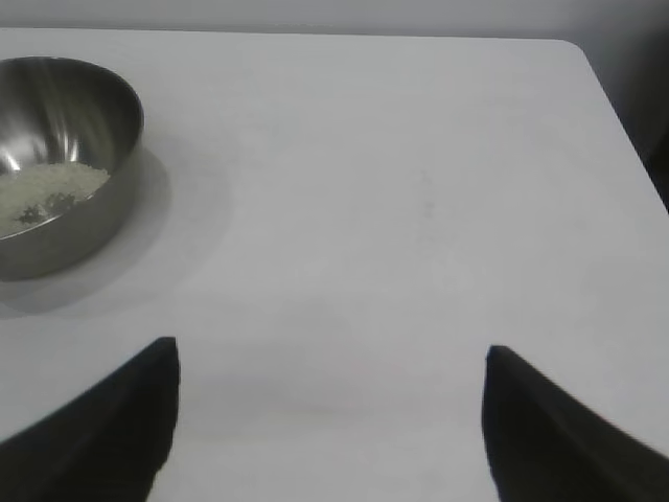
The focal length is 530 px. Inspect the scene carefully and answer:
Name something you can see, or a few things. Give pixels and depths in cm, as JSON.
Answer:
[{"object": "container", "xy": [58, 158], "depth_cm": 49.7}]

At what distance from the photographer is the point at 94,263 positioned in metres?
0.442

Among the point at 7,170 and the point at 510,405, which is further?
the point at 7,170

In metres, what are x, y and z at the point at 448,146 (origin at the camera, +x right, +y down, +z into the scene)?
(0.113, -0.094, 0.548)

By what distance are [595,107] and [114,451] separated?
62.6 cm

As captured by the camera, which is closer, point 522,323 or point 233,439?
point 233,439

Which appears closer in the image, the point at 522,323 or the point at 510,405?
the point at 510,405

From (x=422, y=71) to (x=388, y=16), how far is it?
116 millimetres

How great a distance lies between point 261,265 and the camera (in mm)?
442

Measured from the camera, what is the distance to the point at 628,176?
521mm

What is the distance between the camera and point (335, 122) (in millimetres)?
573

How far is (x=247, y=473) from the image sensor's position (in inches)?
13.12

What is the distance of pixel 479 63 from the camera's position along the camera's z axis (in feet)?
2.150

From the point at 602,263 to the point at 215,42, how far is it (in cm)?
51.7

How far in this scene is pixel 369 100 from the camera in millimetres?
602

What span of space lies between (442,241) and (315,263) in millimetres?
112

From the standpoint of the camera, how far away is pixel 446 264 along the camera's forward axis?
17.55 inches

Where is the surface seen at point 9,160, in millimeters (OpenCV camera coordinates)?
(-294, -71, 486)
